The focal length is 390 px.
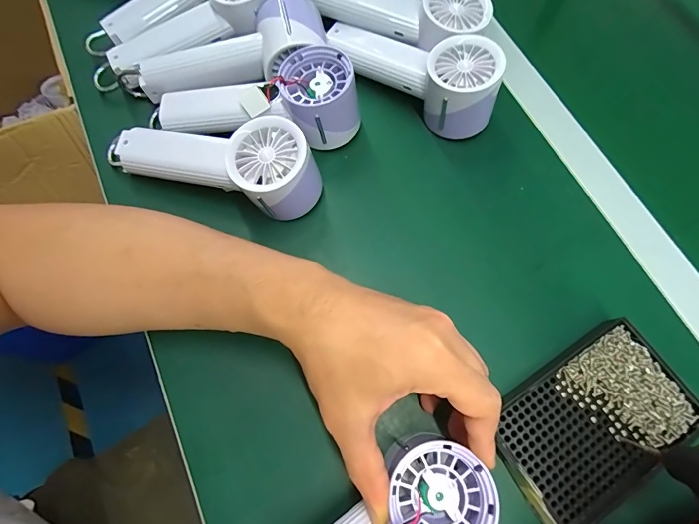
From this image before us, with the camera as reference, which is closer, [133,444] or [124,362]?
[133,444]

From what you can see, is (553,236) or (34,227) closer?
(34,227)

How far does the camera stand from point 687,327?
0.31m

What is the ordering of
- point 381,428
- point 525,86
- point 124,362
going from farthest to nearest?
1. point 124,362
2. point 525,86
3. point 381,428

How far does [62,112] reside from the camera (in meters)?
0.38

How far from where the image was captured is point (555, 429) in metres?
0.27

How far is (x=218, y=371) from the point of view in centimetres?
29.6

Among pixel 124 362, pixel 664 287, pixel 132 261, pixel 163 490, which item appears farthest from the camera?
pixel 124 362

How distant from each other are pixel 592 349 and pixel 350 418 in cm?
19.5

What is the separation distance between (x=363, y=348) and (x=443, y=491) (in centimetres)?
10.5

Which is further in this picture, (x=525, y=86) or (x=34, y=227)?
(x=525, y=86)

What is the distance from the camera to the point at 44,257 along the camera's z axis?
25.6cm

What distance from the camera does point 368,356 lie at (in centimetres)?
20.5

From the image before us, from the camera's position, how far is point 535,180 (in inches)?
13.75

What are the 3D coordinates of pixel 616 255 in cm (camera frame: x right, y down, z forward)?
(23.0, -0.5, 33.1)

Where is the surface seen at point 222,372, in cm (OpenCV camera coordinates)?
(-9.8, 8.5, 29.6)

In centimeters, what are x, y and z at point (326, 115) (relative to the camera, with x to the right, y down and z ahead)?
(-1.9, -12.0, 31.6)

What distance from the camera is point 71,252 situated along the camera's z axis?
256 mm

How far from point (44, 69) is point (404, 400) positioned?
91.1 cm

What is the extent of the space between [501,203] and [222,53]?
28.8cm

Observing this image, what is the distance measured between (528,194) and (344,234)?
0.562ft

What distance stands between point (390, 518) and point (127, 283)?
216 millimetres

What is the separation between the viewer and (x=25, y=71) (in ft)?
2.47
